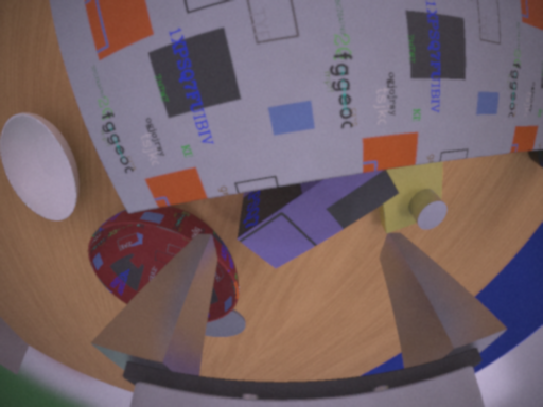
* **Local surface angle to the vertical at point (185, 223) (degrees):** 14
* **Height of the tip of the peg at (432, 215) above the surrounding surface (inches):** 0.7
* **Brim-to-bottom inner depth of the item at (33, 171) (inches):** 1.0
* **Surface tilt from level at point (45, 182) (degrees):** 31
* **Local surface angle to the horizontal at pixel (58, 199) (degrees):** 40
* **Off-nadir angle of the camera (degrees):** 35
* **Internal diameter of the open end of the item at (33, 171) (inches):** 3.6
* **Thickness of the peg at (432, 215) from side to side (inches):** 1.0
